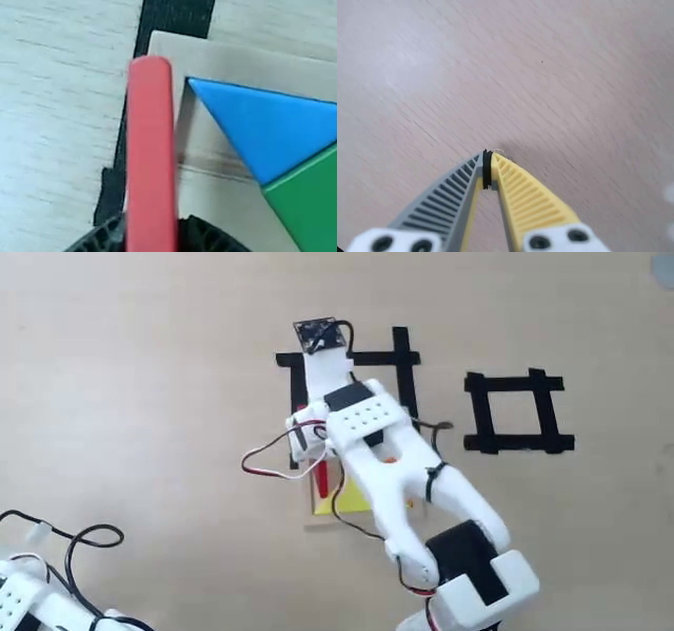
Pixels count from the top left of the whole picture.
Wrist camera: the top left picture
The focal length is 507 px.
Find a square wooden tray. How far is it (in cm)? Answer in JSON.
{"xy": [307, 76], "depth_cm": 13.4}
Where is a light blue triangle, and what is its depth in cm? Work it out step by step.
Pixel: (268, 122)
Edge pixels: (265, 184), (282, 94)
Span in pixels = sqrt((282 - 265)^2 + (184 - 94)^2) = 92 px
Physical span: about 2.4 cm
Depth = focal length * physical span / span in pixels = 507 * 2.4 / 92 = 13.2 cm
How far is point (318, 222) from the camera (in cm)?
13.8
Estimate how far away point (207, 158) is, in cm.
14.4
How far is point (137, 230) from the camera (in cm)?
10.6
